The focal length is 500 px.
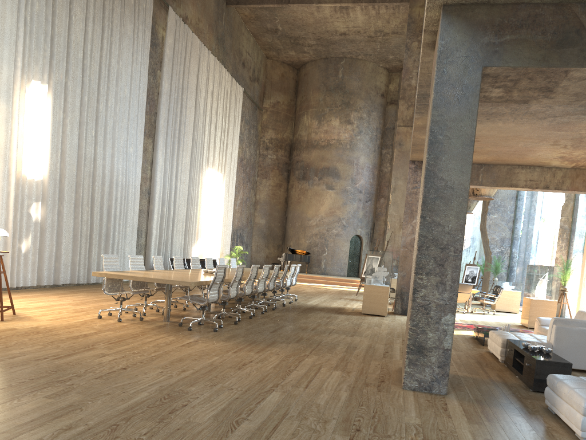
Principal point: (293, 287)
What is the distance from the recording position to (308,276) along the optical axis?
80.6 ft

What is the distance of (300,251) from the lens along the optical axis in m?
25.7

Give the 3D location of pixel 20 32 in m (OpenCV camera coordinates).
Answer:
(-5.41, -5.07, 10.00)

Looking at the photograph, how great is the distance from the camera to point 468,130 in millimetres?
4948

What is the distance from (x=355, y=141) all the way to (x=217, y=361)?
22.6 m

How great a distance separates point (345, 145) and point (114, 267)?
20.1 m

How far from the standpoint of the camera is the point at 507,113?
26.7 ft

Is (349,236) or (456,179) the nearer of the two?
(456,179)

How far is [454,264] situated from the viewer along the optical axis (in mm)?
5034

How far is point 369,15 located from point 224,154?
8.46 metres

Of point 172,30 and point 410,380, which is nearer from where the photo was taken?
point 410,380

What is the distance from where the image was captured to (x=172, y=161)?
17.0 m

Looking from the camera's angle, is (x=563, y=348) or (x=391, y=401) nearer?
(x=391, y=401)

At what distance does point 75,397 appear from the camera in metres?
4.01

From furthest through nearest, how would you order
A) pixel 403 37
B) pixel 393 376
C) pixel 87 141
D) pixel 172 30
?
1. pixel 403 37
2. pixel 172 30
3. pixel 87 141
4. pixel 393 376

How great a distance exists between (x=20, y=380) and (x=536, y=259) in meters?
28.0

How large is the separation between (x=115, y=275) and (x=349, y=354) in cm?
364

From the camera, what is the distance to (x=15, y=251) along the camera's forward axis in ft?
34.3

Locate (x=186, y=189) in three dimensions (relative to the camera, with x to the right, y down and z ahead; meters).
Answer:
(-3.88, -3.57, 18.29)

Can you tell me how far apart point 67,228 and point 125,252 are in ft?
8.87

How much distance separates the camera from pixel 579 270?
23.2m

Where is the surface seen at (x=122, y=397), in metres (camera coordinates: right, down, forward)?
(-1.39, 0.90, 4.10)

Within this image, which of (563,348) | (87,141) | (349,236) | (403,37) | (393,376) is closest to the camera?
(393,376)
